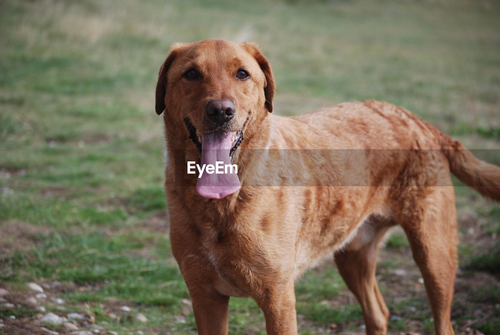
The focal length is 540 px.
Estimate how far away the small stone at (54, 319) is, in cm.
388.3
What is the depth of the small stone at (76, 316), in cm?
408.2
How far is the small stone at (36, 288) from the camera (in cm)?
434.4
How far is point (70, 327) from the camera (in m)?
3.867
